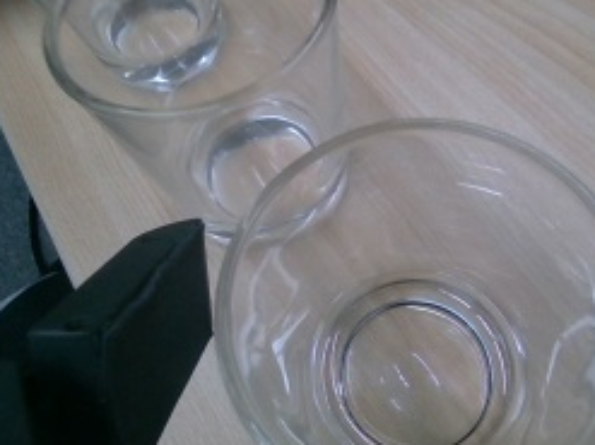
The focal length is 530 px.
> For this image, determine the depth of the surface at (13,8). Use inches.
About 11.0 in
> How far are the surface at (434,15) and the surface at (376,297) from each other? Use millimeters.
About 138 mm
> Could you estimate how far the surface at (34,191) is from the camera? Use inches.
About 8.8 in
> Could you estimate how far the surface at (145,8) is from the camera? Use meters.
About 0.244 m
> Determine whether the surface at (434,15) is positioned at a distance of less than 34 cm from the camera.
Yes
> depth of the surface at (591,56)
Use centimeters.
About 20.6 cm
